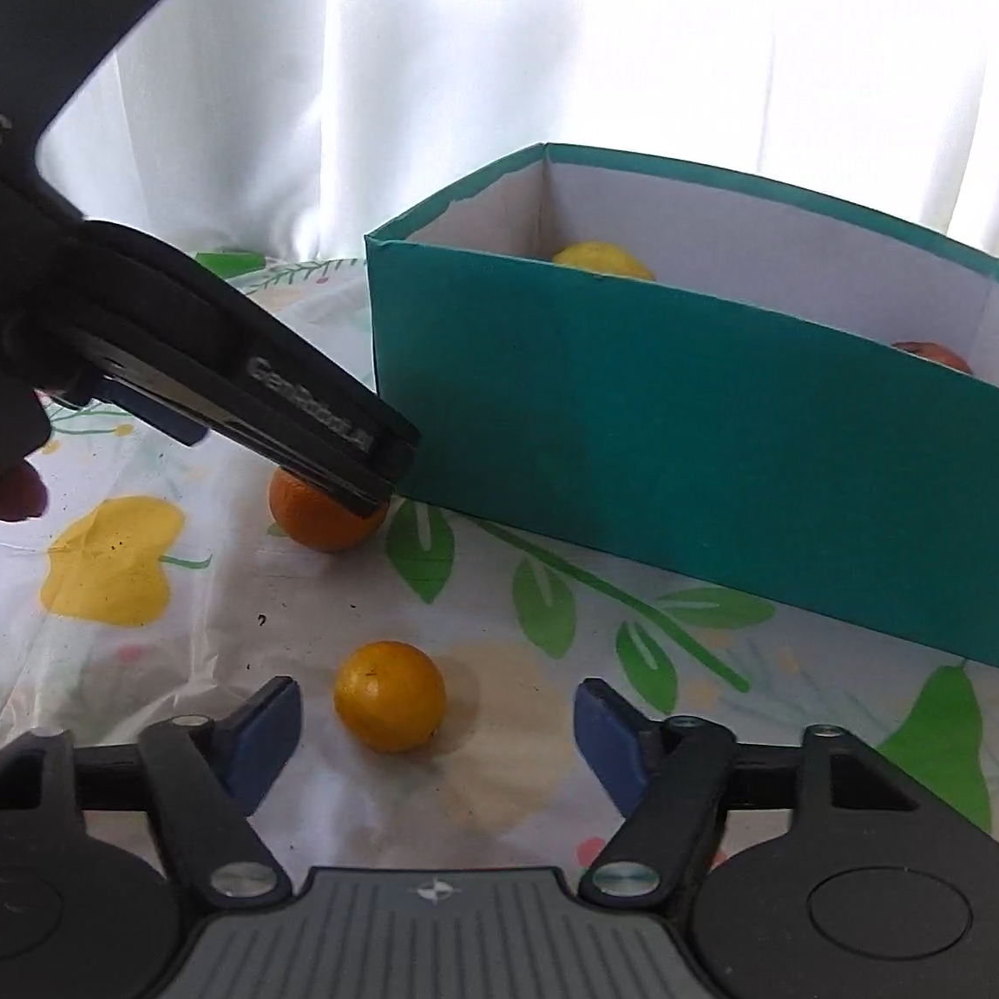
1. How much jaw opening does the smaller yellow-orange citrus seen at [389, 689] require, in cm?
3.1 cm
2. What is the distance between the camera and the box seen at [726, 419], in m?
0.175 m
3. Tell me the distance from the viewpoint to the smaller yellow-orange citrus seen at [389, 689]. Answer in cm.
17.0 cm
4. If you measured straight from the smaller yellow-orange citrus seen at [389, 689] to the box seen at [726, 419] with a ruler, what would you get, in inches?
4.9 in
